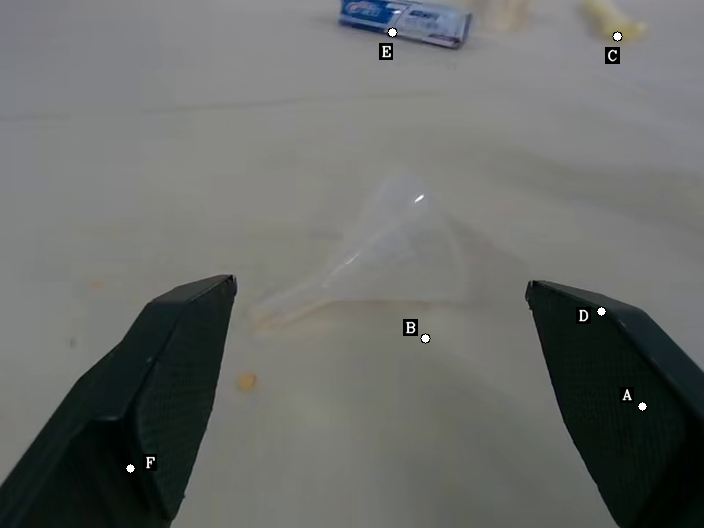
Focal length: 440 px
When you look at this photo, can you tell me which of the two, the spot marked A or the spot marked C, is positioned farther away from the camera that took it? spot marked C
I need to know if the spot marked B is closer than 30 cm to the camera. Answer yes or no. Yes.
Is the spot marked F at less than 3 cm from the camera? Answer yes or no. No.
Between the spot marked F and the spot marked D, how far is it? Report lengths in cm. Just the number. 7.8
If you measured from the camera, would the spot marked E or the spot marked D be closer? spot marked D
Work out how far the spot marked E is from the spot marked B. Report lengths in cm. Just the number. 42.0
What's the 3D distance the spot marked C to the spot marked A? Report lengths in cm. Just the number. 60.7
